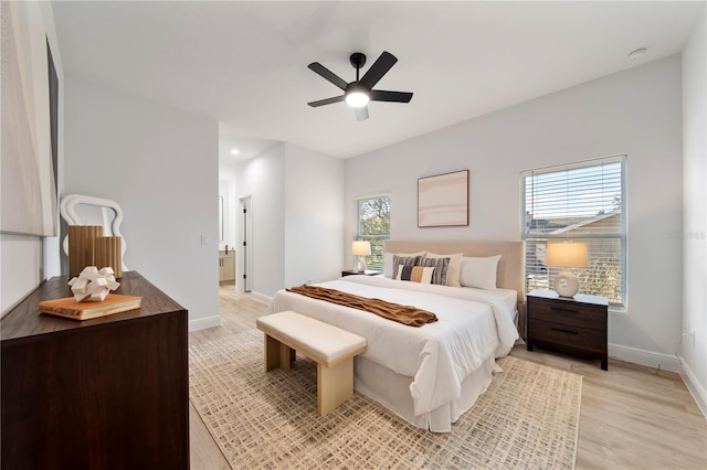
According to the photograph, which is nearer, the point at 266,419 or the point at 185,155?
the point at 266,419

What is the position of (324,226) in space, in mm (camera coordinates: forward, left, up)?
(5117, 551, 156)

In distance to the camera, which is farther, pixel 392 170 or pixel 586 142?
pixel 392 170

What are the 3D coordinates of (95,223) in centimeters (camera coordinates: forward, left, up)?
(274, 260, 12)

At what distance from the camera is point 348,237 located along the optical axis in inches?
212

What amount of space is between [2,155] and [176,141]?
2959 millimetres

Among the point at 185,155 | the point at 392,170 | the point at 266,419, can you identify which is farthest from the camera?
the point at 392,170

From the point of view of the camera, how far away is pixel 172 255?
10.8ft

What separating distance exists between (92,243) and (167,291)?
6.24 ft

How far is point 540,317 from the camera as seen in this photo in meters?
2.72

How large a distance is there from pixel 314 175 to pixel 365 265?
187 centimetres

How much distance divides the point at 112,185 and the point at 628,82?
5299 millimetres

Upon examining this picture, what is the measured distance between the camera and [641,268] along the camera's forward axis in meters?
2.53

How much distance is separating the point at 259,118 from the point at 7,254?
3159 millimetres

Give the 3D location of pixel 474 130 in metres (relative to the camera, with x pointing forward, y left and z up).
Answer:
(3.62, -1.61, 1.39)

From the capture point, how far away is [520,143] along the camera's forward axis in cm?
324

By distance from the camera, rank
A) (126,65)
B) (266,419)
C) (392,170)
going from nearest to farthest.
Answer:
(266,419) < (126,65) < (392,170)

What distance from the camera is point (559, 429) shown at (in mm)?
1689

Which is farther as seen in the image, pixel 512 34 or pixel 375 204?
pixel 375 204

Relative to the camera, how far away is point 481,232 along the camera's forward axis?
140 inches

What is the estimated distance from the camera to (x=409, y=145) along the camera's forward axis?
4391 mm

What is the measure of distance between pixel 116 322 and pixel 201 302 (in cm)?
309

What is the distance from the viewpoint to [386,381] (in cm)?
194
